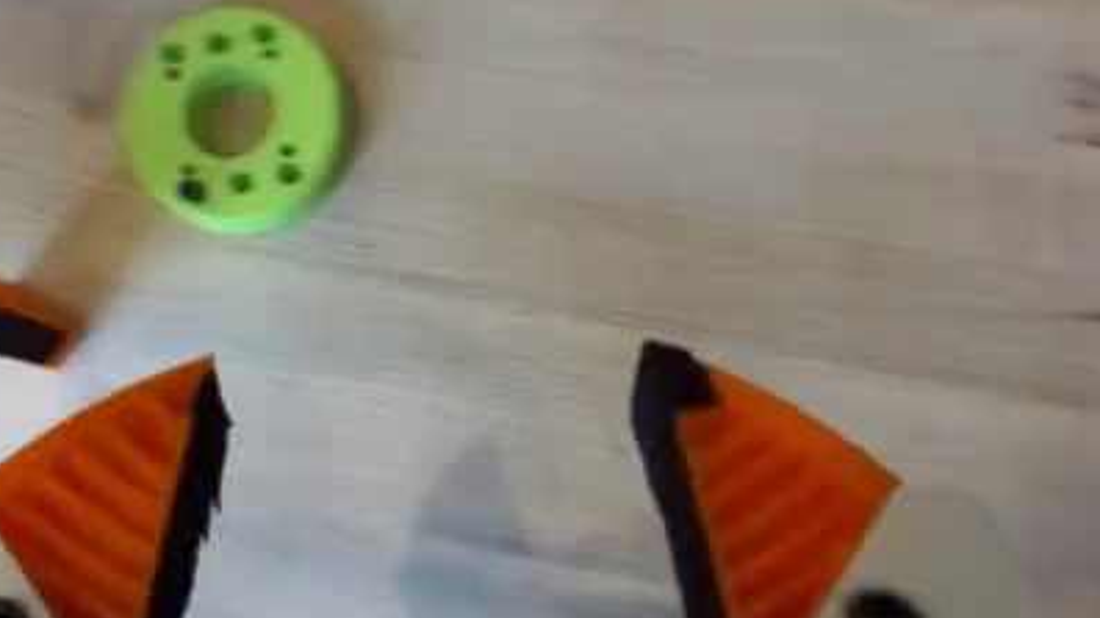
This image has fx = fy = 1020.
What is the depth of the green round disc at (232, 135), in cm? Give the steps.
Physical size ≈ 9.1 cm
Edge pixels: (232, 9), (232, 234)
Size in the image = 234 - 9 = 225 px
Depth = focal length · physical size / size in the image = 1020 · 9.1 / 225 = 41.3 cm
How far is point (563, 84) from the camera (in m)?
0.399
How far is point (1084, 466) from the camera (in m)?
0.347
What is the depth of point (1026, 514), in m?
0.347
